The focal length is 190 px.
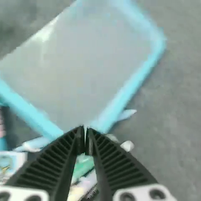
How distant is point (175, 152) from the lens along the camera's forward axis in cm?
24.9

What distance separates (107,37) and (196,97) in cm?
16.0

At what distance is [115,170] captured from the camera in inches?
3.57

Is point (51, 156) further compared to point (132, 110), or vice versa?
point (132, 110)

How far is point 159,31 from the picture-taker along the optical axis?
0.957 feet

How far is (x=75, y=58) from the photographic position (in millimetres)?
232

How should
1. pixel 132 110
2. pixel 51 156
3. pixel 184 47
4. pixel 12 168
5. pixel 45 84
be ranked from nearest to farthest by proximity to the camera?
1. pixel 51 156
2. pixel 12 168
3. pixel 45 84
4. pixel 132 110
5. pixel 184 47

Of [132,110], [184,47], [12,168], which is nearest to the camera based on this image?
[12,168]

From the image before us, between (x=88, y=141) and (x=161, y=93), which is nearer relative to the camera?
(x=88, y=141)

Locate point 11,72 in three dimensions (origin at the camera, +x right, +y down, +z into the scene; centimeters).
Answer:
(-9.5, -3.0, 20.3)

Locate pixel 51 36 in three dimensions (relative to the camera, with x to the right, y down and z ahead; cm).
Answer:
(-5.9, -7.7, 22.9)

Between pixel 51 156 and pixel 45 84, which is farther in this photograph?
pixel 45 84

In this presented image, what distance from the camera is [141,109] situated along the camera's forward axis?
9.73 inches

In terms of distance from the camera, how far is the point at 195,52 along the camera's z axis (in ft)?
1.007

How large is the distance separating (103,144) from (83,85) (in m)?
0.124

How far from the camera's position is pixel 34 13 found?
22.9 cm

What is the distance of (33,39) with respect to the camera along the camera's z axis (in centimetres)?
22.0

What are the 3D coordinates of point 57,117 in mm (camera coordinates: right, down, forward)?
(-47, 19, 208)

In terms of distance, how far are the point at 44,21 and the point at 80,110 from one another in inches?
4.65

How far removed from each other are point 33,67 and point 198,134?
0.238 metres

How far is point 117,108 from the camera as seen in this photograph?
23.1cm

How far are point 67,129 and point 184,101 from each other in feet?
0.574

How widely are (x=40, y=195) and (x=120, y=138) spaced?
0.163m
